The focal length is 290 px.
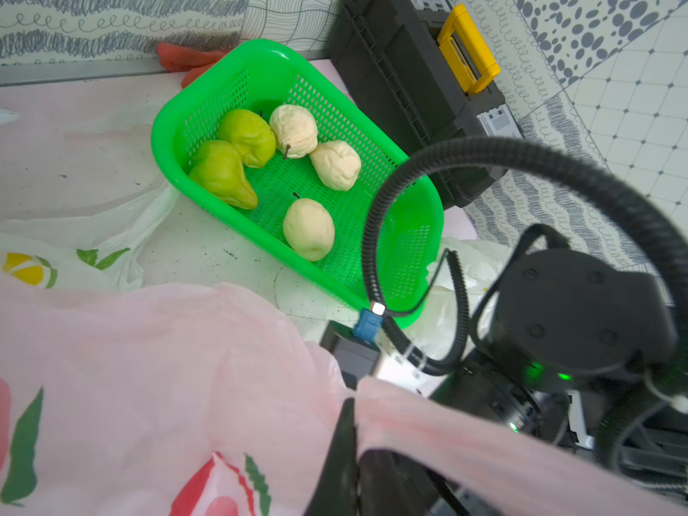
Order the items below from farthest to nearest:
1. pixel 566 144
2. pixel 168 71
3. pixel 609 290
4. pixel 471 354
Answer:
pixel 566 144 > pixel 168 71 > pixel 471 354 > pixel 609 290

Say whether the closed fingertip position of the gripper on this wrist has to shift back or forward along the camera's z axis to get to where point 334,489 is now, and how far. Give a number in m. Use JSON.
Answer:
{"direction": "back", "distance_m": 0.034}

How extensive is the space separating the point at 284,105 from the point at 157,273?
0.880ft

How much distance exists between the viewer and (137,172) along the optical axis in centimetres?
36.1

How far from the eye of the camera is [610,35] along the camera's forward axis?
1.454 ft

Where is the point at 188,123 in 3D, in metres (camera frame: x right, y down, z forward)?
(-0.170, -0.140, 0.325)

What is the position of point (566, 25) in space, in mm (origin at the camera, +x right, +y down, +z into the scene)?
(389, -380, 475)

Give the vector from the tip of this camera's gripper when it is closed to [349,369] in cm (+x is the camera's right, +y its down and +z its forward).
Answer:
(-0.2, 1.1, 7.1)

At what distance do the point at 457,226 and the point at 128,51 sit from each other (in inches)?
25.23

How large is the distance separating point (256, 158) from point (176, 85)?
15.5 cm

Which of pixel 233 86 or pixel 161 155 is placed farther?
pixel 233 86

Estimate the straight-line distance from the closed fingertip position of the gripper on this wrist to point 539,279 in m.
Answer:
0.110

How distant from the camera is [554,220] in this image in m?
0.620

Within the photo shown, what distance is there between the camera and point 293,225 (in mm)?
365

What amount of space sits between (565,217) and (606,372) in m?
0.622

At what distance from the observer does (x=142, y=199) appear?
1.155 ft

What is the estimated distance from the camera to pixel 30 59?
1.134 ft

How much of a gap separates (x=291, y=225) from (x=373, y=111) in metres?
0.324

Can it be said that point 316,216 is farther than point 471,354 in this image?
Yes

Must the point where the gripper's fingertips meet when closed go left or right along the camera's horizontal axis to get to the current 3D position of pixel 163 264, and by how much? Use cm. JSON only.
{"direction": "left", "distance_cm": 21.3}

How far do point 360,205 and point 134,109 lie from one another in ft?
1.115

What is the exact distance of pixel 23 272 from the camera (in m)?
0.240

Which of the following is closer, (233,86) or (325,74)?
(233,86)

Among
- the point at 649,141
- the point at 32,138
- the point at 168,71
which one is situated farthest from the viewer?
the point at 649,141

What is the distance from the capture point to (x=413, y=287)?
42.2 centimetres

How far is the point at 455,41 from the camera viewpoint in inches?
18.85

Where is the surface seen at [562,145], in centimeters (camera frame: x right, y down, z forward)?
(43.9, -21.1, 55.2)
